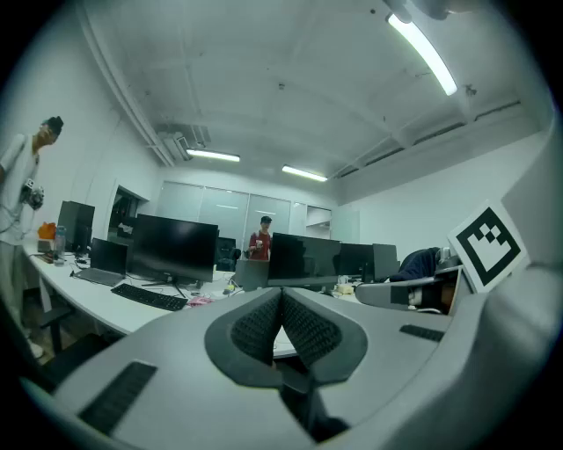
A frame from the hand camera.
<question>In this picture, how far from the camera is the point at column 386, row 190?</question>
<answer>306.9 cm</answer>
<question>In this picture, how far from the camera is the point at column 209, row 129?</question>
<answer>282.2 cm</answer>
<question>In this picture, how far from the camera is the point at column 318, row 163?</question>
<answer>425.6 cm</answer>
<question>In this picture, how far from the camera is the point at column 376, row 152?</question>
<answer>323.6 cm</answer>
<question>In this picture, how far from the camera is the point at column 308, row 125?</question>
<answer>273.1 cm</answer>
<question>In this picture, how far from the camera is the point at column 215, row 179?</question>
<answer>353.8 cm</answer>
